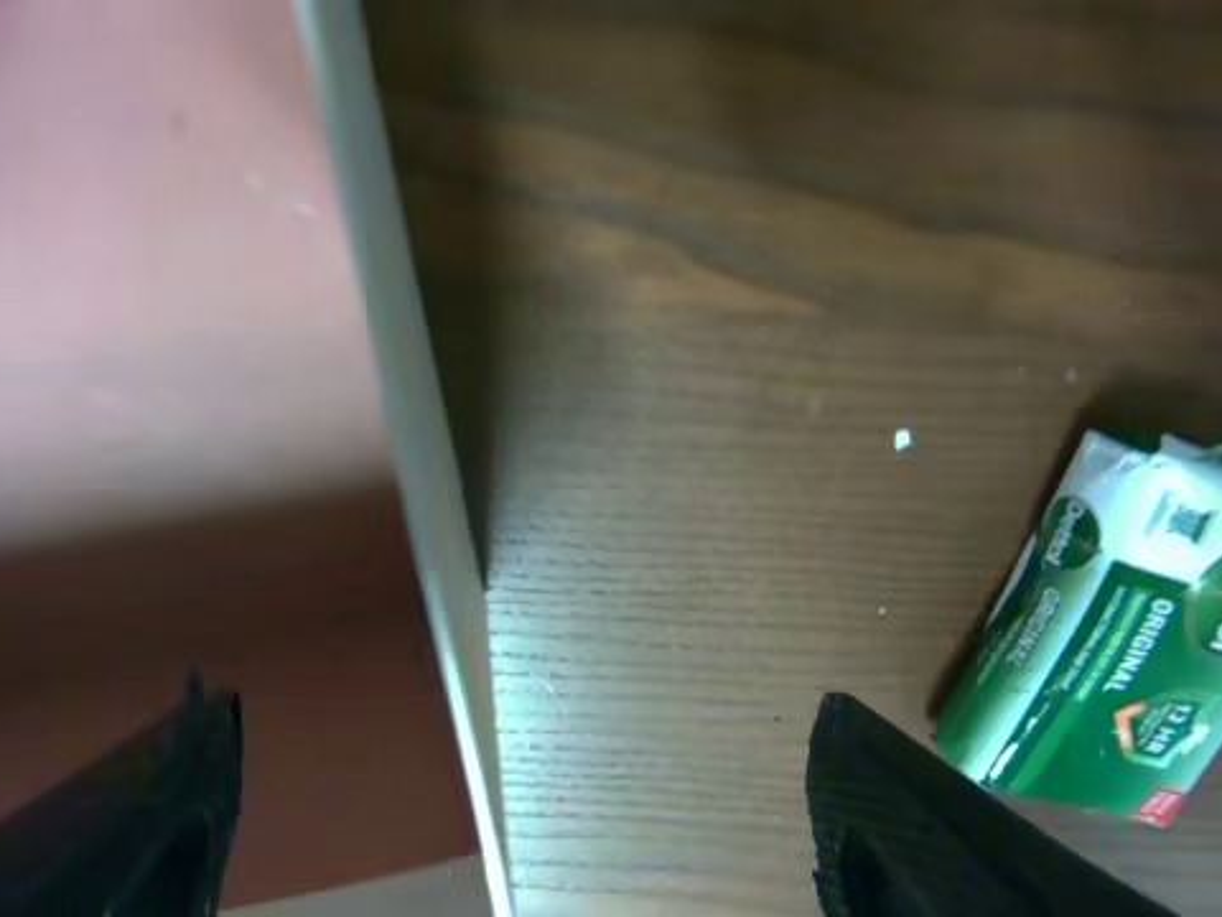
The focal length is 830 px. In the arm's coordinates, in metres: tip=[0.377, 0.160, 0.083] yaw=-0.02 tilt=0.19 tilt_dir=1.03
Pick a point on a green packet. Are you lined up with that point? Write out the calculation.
Green packet: at (1177, 559)
Spot straight below the gripper: (482, 501)
Gap right in the picture ≈ 0.144 m
Gap up in the picture ≈ -0.005 m
Picture right, in the arm's axes = (cos(yaw), sin(yaw)) = (cos(-0.02), sin(-0.02)) = (1.000, -0.020)
Picture up, in the arm's axes = (-sin(yaw), cos(yaw)) = (0.020, 1.000)
Move = gap right × picture right + gap up × picture up = 0.144 × (1.000, -0.020) + (-0.005) × (0.020, 1.000) = (0.144, -0.008) m
Target = tip + move = (0.377, 0.160) + (0.144, -0.008) = (0.521, 0.152) m
Distance to move = √(0.144² + (-0.008)²) = 0.144 m
Lined up (within 0.02 m)? 0.144 ≥ 0.02, so no
